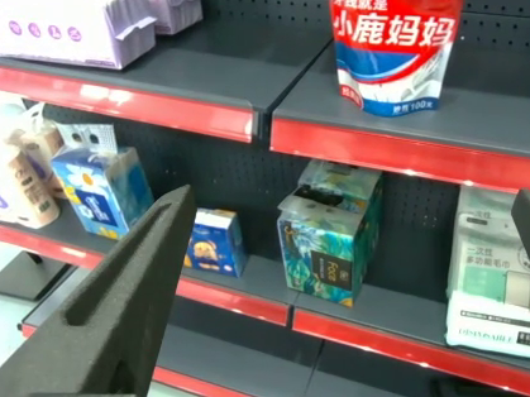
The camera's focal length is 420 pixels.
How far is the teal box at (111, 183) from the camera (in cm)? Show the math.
True span ≈ 14.2 cm
Endpoints: (72, 203), (142, 169)
Span in the image = √((142 − 72)² + (203 − 169)²) = 78 px
Depth = focal length × true span ÷ span in the image = 420 × 14.2 ÷ 78 = 76.5 cm
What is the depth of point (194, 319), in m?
1.077
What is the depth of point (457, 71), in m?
0.584
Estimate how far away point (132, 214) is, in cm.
79.1
